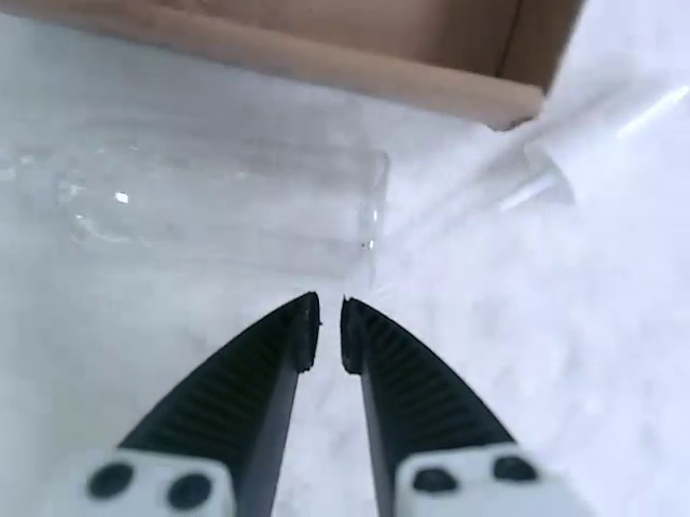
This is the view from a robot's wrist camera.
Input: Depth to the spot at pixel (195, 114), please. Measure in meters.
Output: I'd say 0.165 m.
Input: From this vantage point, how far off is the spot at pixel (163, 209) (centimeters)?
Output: The depth is 17.2 cm.
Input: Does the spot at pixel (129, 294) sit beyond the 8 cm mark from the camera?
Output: Yes
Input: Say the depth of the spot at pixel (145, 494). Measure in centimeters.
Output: 7.1 cm, roughly.
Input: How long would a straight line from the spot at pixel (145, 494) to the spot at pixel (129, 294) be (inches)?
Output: Straight line: 4.8 in.
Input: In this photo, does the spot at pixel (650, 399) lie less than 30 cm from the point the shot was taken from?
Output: Yes
